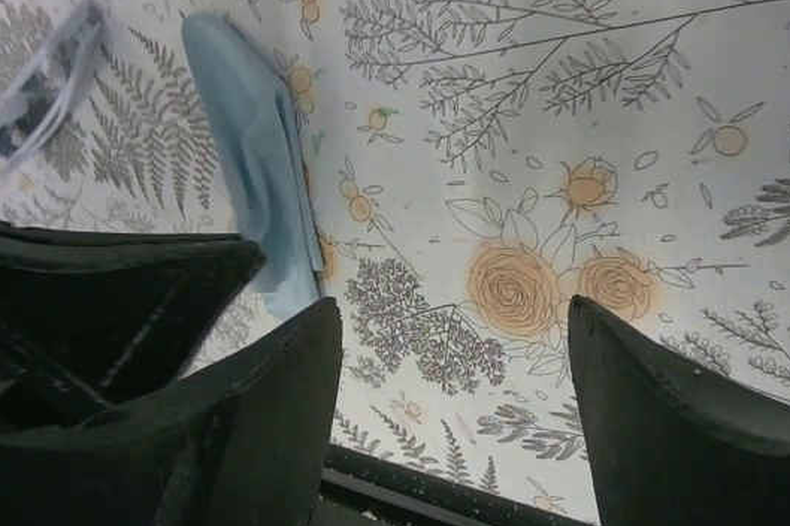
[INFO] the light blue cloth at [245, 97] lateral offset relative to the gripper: Left by 96 mm.
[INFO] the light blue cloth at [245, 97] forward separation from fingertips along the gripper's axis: 142 mm.
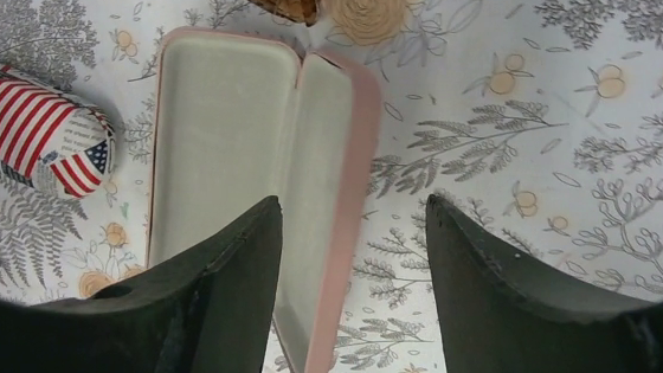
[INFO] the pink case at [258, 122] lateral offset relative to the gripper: Left by 53 mm.
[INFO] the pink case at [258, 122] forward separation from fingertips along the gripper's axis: 100 mm.
